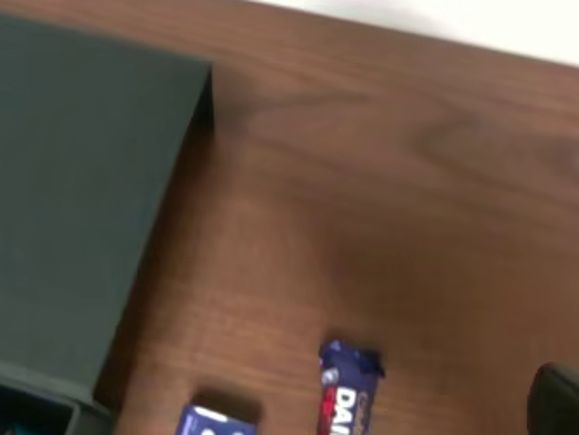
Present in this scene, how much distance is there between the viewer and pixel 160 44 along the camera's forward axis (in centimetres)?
40.1

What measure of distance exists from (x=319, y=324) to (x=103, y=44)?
0.200 metres

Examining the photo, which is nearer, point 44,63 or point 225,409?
point 44,63

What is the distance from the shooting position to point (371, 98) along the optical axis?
403 mm

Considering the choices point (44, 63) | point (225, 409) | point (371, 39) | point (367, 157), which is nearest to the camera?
point (44, 63)

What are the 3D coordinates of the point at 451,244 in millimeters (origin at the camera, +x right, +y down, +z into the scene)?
(101, 17, 366)

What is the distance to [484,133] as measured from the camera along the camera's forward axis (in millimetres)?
403

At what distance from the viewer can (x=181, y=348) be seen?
320mm

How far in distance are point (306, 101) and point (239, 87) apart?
0.049m

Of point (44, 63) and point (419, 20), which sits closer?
point (44, 63)

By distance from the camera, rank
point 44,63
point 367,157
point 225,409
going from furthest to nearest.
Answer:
point 367,157
point 225,409
point 44,63

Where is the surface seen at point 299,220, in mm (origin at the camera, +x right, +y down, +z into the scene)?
(6, 1, 360)

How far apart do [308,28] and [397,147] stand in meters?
0.115

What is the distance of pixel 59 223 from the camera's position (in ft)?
0.836

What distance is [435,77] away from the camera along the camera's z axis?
0.417m

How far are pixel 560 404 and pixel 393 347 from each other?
0.828 ft

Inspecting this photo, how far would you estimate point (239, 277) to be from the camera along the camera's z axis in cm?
34.0

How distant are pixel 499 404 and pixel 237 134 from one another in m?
0.228

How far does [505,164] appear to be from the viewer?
15.51 inches

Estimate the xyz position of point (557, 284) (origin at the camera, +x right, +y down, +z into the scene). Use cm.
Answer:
(16.5, 4.1, 36.3)

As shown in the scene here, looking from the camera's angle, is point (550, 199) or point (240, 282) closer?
point (240, 282)

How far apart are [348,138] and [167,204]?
130 mm

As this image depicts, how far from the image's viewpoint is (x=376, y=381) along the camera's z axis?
12.09 inches
